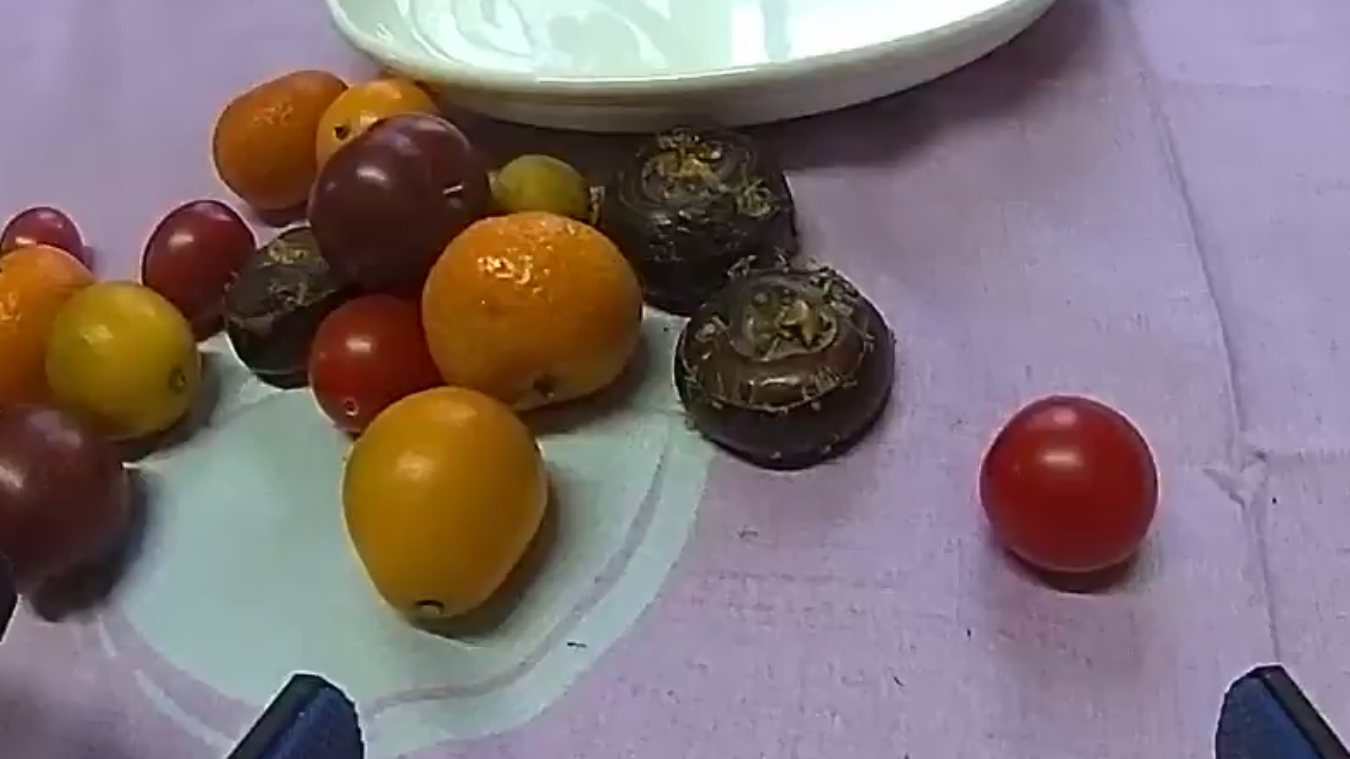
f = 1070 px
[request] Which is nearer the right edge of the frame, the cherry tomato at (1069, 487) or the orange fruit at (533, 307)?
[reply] The cherry tomato.
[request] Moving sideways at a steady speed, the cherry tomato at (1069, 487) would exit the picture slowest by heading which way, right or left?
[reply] Left.
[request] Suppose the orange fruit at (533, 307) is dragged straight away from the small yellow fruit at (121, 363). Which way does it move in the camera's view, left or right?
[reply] Right.
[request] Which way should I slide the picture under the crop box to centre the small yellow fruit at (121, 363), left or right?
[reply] Right.
